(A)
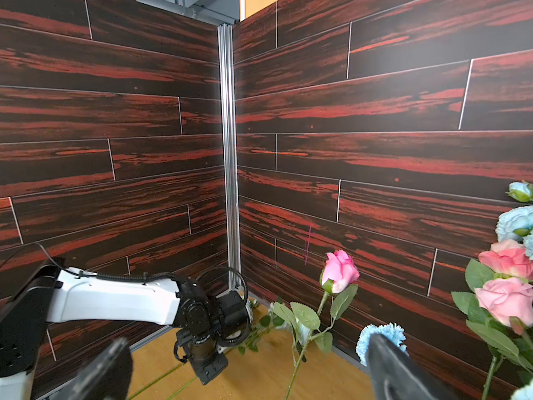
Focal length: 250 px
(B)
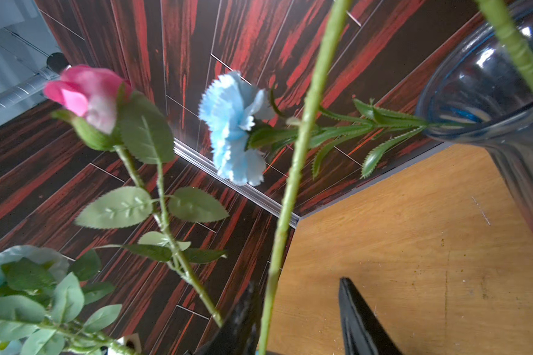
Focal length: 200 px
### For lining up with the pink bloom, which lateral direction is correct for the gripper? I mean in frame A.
right

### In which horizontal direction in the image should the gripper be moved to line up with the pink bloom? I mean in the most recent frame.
left

